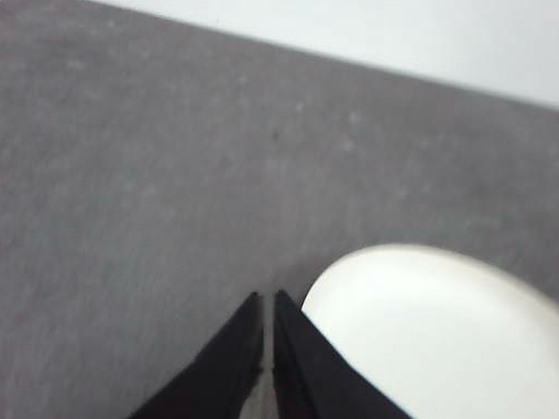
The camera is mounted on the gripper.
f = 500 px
Whether the white plate seen at [459, 352] is to the gripper's right. Reply YES or NO.
=> YES
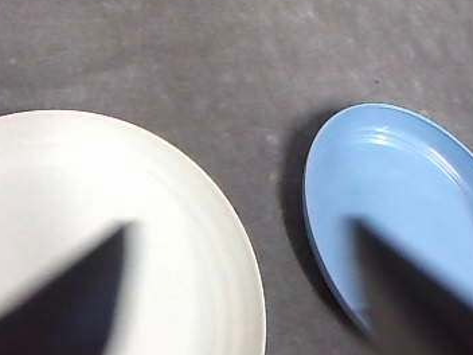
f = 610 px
Whether the blue plate seen at [421, 214] is to the gripper's right. Reply YES or NO.
=> YES
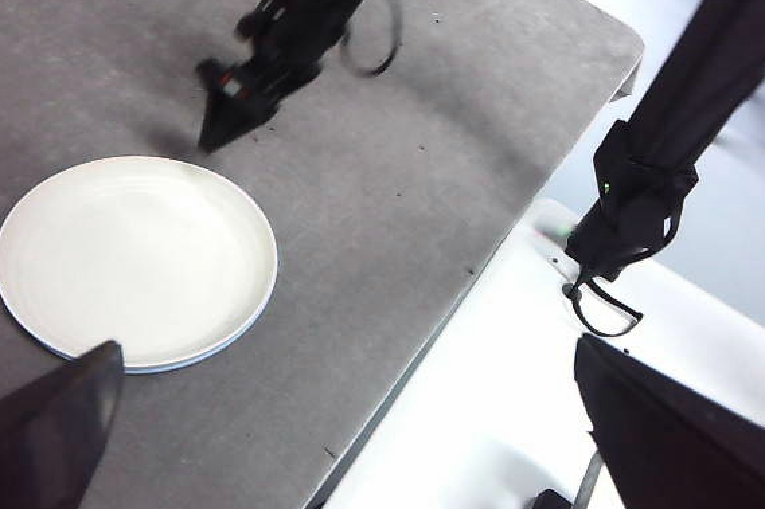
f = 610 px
Whether the white plate seen at [132, 257] is to the gripper's right. Reply YES or NO.
=> NO
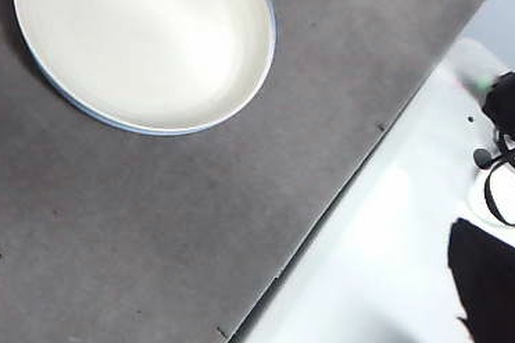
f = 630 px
Whether the blue plate seen at [75, 100] is to the gripper's right. Reply YES or NO.
=> NO
